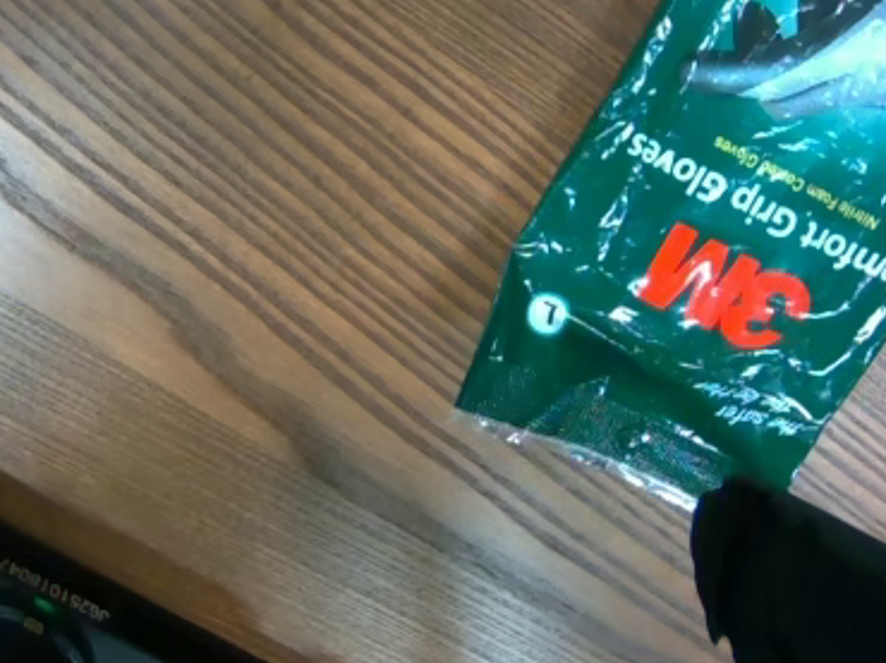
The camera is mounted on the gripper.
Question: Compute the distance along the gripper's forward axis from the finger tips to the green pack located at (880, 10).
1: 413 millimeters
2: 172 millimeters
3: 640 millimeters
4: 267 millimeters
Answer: 2: 172 millimeters

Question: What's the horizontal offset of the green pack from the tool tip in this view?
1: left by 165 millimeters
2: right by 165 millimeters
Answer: 2: right by 165 millimeters

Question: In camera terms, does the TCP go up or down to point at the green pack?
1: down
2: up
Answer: 2: up

